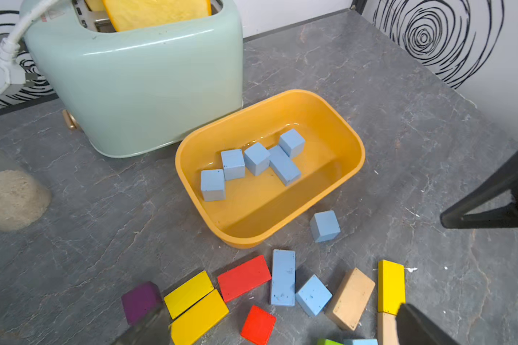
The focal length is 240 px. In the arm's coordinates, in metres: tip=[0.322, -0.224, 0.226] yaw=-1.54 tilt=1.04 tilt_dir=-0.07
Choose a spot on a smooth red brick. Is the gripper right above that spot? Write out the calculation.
Smooth red brick: at (244, 276)
Going straight down, the gripper lands at: (251, 326)
Offset right in the picture ≈ -0.011 m
Offset up in the picture ≈ 0.047 m
Picture right, in the arm's axes = (cos(yaw), sin(yaw)) = (cos(-1.54), sin(-1.54)) = (0.031, -1.000)
Picture up, in the arm's axes = (-sin(yaw), cos(yaw)) = (1.000, 0.031)
Move = offset right × picture right + offset up × picture up = -0.011 × (0.031, -1.000) + 0.047 × (1.000, 0.031) = (0.047, 0.012) m
Target = tip + move = (0.322, -0.224) + (0.047, 0.012) = (0.369, -0.212) m
Distance to move = √(0.047² + 0.012²) = 0.049 m
Lined up (within 0.02 m)? 0.049 ≥ 0.02, so no
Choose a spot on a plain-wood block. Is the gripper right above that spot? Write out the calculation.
Plain-wood block: at (351, 298)
Going straight down, the gripper lands at: (251, 326)
Offset right in the picture ≈ 0.114 m
Offset up in the picture ≈ 0.026 m
Picture right, in the arm's axes = (cos(yaw), sin(yaw)) = (cos(-1.54), sin(-1.54)) = (0.031, -1.000)
Picture up, in the arm's axes = (-sin(yaw), cos(yaw)) = (1.000, 0.031)
Move = offset right × picture right + offset up × picture up = 0.114 × (0.031, -1.000) + 0.026 × (1.000, 0.031) = (0.030, -0.113) m
Target = tip + move = (0.322, -0.224) + (0.030, -0.113) = (0.352, -0.337) m
Distance to move = √(0.030² + (-0.113)²) = 0.117 m
Lined up (within 0.02 m)? 0.117 ≥ 0.02, so no
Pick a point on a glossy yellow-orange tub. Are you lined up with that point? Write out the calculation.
Glossy yellow-orange tub: at (260, 209)
Going straight down, the gripper lands at: (251, 326)
Offset right in the picture ≈ 0.005 m
Offset up in the picture ≈ 0.135 m
Picture right, in the arm's axes = (cos(yaw), sin(yaw)) = (cos(-1.54), sin(-1.54)) = (0.031, -1.000)
Picture up, in the arm's axes = (-sin(yaw), cos(yaw)) = (1.000, 0.031)
Move = offset right × picture right + offset up × picture up = 0.005 × (0.031, -1.000) + 0.135 × (1.000, 0.031) = (0.135, -0.001) m
Target = tip + move = (0.322, -0.224) + (0.135, -0.001) = (0.457, -0.225) m
Distance to move = √(0.135² + (-0.001)²) = 0.135 m
Lined up (within 0.02 m)? 0.135 ≥ 0.02, so no
